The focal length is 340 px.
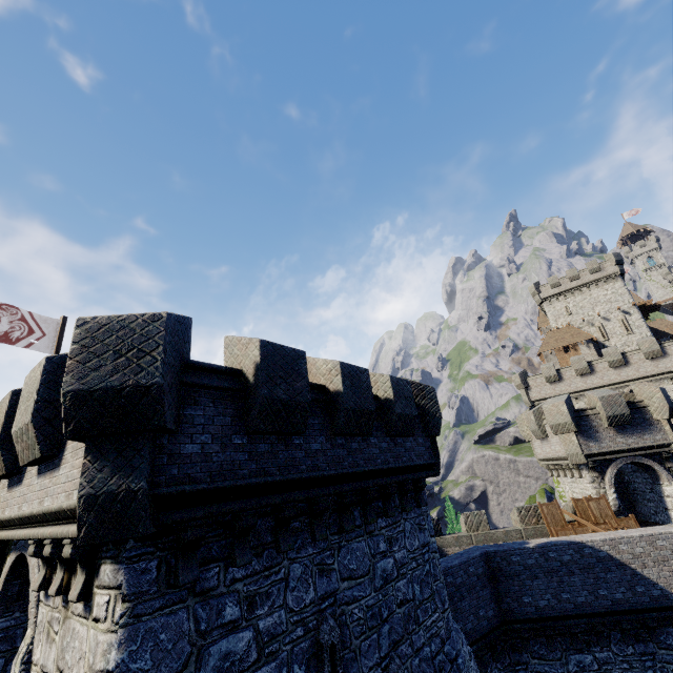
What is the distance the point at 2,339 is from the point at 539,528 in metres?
25.7

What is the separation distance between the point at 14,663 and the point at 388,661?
7.29 metres

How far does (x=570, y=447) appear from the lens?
2011 cm

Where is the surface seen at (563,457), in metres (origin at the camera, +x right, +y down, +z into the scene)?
(14.12, 7.57, 20.97)

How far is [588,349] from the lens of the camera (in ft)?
149

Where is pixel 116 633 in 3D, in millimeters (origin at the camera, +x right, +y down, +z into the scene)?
(-2931, 3952, 4477)

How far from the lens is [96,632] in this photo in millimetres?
4605

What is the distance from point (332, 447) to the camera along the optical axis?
26.5 feet

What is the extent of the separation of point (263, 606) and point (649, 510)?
85.2 ft

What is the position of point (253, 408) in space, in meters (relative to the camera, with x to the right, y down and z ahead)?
(-1.55, 1.35, 6.32)

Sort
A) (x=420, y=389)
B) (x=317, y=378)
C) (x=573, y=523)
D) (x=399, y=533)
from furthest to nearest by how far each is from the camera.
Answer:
(x=573, y=523)
(x=420, y=389)
(x=399, y=533)
(x=317, y=378)

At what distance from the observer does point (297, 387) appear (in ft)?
23.2

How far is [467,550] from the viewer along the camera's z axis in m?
15.7

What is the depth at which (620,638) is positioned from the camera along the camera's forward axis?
13906mm

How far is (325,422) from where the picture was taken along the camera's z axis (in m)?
8.19

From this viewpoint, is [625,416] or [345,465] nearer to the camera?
[345,465]

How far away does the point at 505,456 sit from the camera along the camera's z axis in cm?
7356

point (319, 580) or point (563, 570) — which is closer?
point (319, 580)

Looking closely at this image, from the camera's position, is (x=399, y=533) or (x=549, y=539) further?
(x=549, y=539)

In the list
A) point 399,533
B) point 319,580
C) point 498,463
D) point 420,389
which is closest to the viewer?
point 319,580

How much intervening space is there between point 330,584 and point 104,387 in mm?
6131

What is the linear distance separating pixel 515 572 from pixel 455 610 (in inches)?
146

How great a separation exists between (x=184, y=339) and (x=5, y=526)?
20.8 feet
